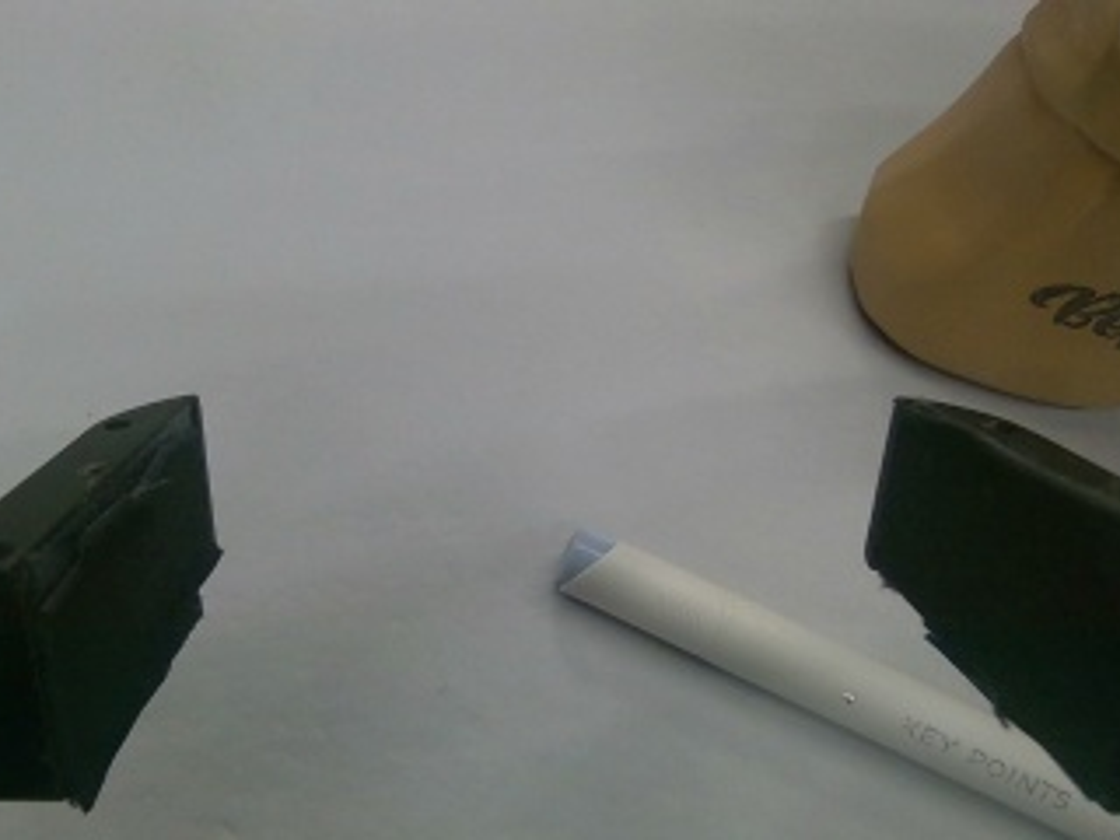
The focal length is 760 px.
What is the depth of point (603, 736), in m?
0.13
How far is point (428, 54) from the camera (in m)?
0.23
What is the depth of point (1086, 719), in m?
0.07
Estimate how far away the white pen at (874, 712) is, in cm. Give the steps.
Physical size ≈ 1.2 cm
Edge pixels: (863, 737), (893, 674)
Apparent size = √((893 - 863)² + (737 - 674)²) = 70 px
Distance = focal length · physical size / apparent size = 760 · 1.2 / 70 = 13.0 cm
